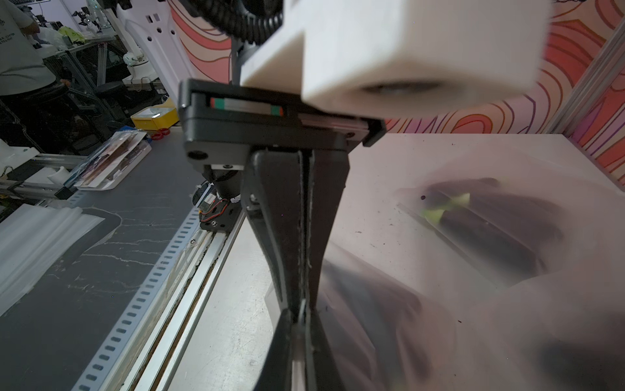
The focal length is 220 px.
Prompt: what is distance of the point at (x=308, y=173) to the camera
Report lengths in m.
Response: 0.11 metres

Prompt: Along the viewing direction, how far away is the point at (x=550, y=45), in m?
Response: 0.47 metres

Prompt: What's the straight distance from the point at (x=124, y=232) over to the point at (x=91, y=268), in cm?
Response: 8 centimetres

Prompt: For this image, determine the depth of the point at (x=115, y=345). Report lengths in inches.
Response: 13 inches

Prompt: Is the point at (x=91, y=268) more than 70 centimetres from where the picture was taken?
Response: No

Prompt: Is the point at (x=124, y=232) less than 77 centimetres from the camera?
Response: Yes

